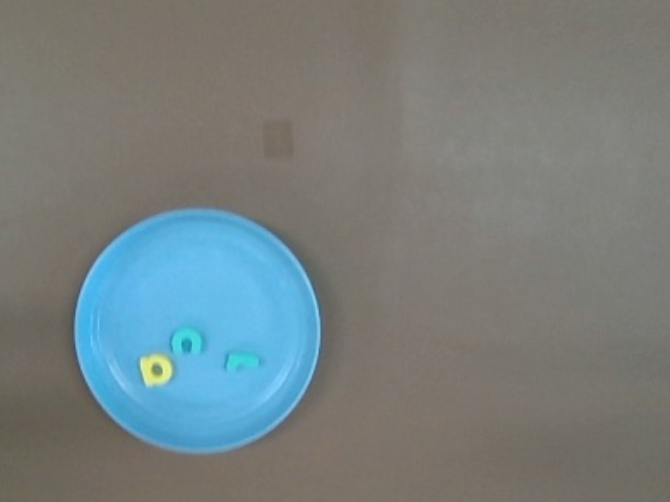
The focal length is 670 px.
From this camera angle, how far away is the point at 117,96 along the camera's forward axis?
1.737 feet

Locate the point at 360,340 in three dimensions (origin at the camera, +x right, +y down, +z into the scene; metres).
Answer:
(0.021, 0.076, 0.562)

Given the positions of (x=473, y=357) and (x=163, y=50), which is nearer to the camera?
(x=163, y=50)

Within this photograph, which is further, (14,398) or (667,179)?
(667,179)

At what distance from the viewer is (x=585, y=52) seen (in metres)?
0.574

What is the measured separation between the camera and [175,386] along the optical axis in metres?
0.543

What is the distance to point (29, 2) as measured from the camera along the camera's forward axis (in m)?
0.518

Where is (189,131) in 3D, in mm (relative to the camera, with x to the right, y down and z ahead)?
(-119, -97, 538)

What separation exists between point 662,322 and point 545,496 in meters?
0.178

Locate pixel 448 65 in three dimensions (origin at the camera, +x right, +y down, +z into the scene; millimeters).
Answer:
(89, -148, 561)

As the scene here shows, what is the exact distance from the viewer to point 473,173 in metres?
0.568

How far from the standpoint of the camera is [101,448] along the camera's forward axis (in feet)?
1.770

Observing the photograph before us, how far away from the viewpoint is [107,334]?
0.531 m

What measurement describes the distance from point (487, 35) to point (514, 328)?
24.1cm

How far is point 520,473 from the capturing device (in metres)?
0.584

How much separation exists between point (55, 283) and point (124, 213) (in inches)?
3.25

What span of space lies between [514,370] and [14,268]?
0.430 metres

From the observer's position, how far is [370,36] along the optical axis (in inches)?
21.75

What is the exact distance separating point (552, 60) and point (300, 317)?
0.955 feet

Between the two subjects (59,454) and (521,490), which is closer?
(59,454)

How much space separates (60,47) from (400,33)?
27.3cm
